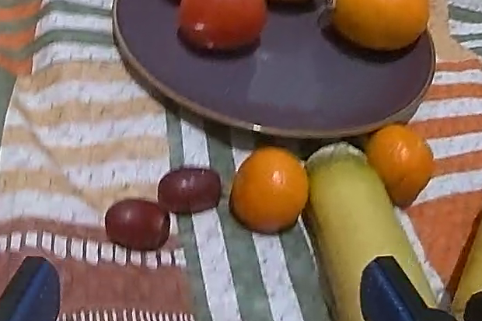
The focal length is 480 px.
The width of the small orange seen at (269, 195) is 0.031 m.
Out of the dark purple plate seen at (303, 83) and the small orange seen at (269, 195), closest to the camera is the small orange.
